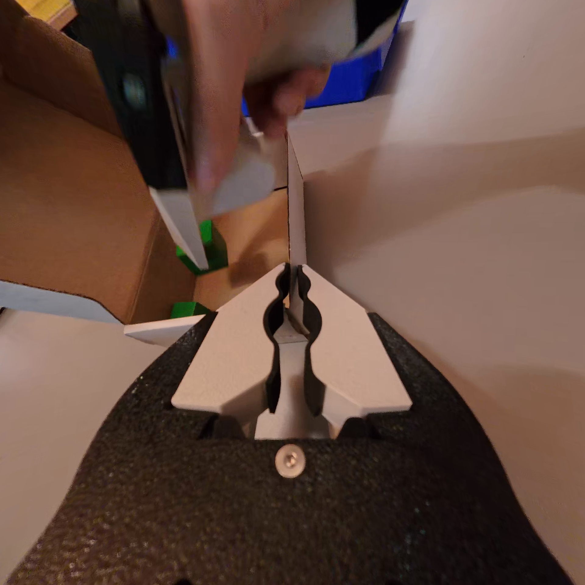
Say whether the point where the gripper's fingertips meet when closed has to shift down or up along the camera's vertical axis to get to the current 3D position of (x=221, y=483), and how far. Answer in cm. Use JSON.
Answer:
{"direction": "down", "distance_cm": 5.1}

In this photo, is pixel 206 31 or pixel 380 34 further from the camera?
pixel 380 34

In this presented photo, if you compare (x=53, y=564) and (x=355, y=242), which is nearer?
(x=53, y=564)

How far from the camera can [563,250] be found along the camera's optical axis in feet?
0.46

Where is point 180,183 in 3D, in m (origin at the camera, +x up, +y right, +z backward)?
(0.046, -0.047, -0.103)

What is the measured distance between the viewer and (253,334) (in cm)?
8.6

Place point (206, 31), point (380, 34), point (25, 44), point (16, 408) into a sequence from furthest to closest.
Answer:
point (16, 408)
point (25, 44)
point (380, 34)
point (206, 31)

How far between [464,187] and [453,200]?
1.3cm

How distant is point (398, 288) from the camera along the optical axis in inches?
6.39

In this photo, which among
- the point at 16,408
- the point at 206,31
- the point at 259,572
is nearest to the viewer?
the point at 259,572

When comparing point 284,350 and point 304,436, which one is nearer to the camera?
point 304,436

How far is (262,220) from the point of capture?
222mm

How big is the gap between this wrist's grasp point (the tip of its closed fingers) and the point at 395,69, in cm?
27.2

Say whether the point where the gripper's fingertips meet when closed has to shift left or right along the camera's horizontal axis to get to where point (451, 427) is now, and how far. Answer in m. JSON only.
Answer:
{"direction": "right", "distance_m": 0.039}

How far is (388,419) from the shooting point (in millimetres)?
62

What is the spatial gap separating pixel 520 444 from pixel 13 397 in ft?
1.27

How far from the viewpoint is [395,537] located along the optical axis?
0.04 meters

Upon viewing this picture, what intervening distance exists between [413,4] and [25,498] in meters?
0.63

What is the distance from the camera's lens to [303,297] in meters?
0.13

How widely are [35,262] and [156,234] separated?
0.07 m

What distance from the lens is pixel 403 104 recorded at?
9.28 inches

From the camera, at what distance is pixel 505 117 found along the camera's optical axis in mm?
192

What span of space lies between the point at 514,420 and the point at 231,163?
178 mm

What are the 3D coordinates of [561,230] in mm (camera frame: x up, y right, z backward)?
(37, 160, -146)

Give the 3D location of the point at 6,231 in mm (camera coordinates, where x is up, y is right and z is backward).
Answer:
(31, -148, -127)

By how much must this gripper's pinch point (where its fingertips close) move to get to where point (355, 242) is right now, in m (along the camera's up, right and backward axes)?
(0.024, 0.048, -0.035)

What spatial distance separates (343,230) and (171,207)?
0.420 feet
